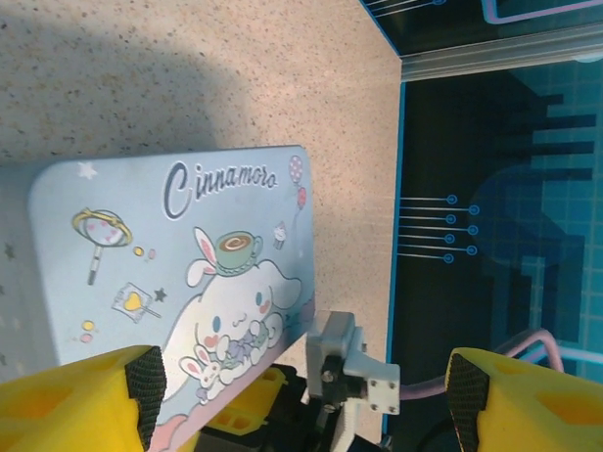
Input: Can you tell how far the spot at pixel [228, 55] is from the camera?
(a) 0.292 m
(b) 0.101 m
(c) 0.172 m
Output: (a) 0.292 m
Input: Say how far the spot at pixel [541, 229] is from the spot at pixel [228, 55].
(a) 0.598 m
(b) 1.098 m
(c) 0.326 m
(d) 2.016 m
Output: (a) 0.598 m
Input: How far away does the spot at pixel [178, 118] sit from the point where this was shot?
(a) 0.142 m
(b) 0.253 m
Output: (b) 0.253 m
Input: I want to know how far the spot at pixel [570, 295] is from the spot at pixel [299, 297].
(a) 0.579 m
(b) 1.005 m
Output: (a) 0.579 m
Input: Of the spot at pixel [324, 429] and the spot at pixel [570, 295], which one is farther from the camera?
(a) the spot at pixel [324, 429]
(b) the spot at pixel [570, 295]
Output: (b) the spot at pixel [570, 295]
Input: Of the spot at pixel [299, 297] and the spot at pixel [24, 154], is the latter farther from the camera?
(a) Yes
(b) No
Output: (b) No
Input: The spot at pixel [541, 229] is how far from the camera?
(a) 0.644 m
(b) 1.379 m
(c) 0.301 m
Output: (a) 0.644 m
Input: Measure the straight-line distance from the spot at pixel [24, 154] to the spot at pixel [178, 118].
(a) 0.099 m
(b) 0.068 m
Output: (a) 0.099 m
